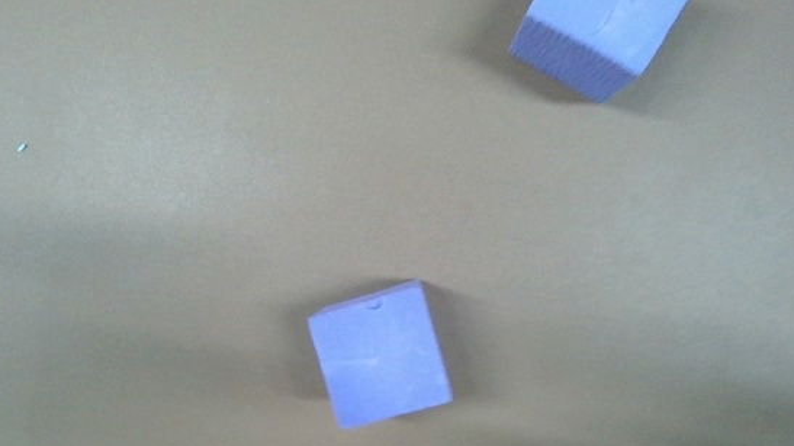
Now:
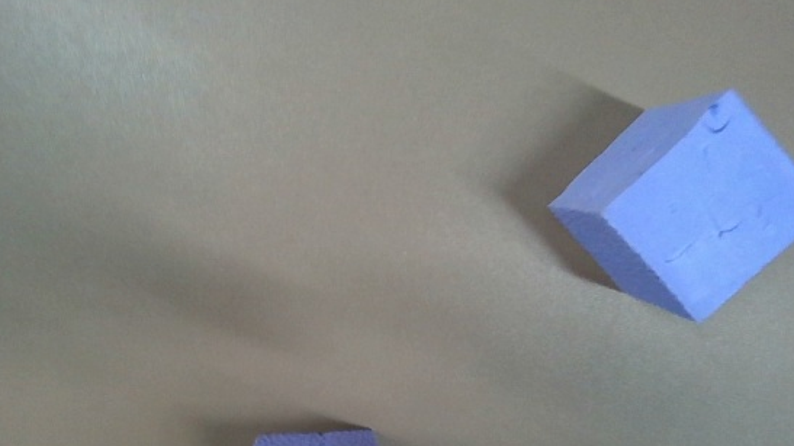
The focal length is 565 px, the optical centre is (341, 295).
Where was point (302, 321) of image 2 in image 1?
[337, 202]
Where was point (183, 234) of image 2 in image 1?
[231, 158]
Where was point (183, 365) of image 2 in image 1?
[254, 262]
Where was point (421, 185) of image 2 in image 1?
[402, 66]
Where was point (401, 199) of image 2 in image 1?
[389, 82]
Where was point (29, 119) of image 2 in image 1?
[107, 106]
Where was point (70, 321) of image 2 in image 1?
[163, 250]
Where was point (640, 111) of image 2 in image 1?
out of view
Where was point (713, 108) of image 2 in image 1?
out of view
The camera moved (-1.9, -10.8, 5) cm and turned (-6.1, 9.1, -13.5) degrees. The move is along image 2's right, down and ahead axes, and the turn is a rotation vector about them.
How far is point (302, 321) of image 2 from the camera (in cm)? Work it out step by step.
Match in image 1: (337, 202)
Lens distortion: small
With the camera's turn undone = (337, 202) rotated by (6.1, -9.1, 13.5) degrees = (276, 129)
Shift in y = 129 - 321 = -192 px
Pixels from centre = 129 - 295 = -166 px
Depth = (focal length · move down - pixels from centre · move ahead) / shift = (565 · (-10.8) - (-166) · 5) / (-192) = (-6102 - (-830)) / (-192) = -5272 / (-192) = 27.5 cm
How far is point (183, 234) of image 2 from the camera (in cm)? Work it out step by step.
Match in image 1: (231, 158)
Lens distortion: small
With the camera's turn undone = (231, 158) rotated by (6.1, -9.1, 13.5) degrees = (175, 51)
Shift in y = 51 - 234 = -183 px
Pixels from centre = 51 - 295 = -244 px
Depth = (focal length · move down - pixels from centre · move ahead) / shift = (565 · (-10.8) - (-244) · 5) / (-183) = (-6102 - (-1220)) / (-183) = -4882 / (-183) = 26.7 cm
